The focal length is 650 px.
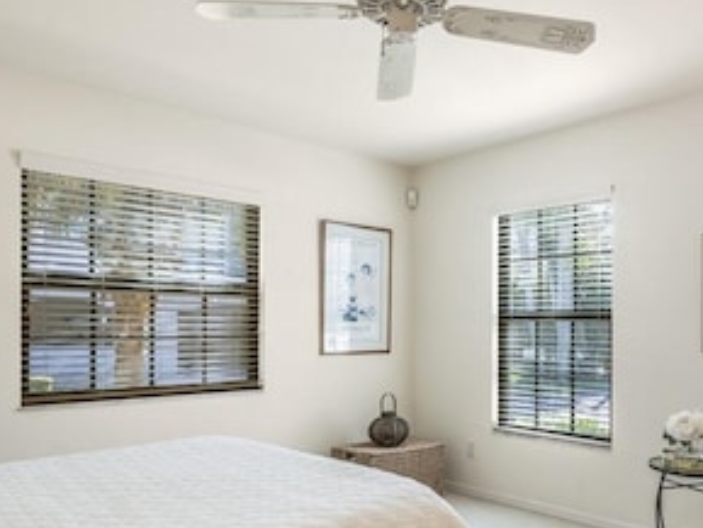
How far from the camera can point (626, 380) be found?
150 inches

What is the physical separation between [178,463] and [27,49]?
2.19 meters

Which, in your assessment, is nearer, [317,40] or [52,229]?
[317,40]

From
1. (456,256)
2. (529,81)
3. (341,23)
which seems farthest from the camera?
(456,256)

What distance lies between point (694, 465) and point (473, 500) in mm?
2043

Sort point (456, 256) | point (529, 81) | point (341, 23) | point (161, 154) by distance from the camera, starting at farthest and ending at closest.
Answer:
1. point (456, 256)
2. point (161, 154)
3. point (529, 81)
4. point (341, 23)

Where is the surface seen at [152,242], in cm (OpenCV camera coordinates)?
(-116, -10, 417)

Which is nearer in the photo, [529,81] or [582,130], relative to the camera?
[529,81]

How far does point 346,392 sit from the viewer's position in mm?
4943

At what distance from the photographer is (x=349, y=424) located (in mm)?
4918

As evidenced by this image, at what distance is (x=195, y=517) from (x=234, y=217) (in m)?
2.90

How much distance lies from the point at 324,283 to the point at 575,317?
183 cm

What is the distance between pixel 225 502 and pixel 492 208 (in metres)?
3.35

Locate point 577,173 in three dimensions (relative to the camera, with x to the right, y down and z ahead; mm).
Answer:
(1510, -577, 4244)

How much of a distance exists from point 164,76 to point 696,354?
10.9ft

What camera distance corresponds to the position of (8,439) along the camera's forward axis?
11.7 ft

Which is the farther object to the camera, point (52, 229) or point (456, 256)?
point (456, 256)

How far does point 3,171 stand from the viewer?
3.71 meters

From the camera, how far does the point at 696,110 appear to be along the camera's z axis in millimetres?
3631

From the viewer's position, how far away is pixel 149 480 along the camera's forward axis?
2327mm

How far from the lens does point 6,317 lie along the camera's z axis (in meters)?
3.64

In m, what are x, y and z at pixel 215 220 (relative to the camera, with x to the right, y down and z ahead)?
(-0.84, -0.25, 4.46)

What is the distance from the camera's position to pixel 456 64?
3386 millimetres
